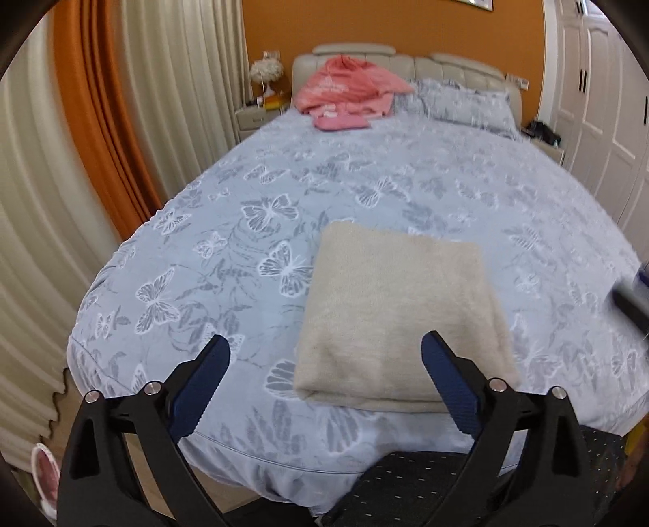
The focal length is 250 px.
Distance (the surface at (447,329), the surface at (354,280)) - 120 mm
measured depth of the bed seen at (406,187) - 581 mm
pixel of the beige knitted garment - (396,316)
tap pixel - no tap visible
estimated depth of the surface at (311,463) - 208 mm
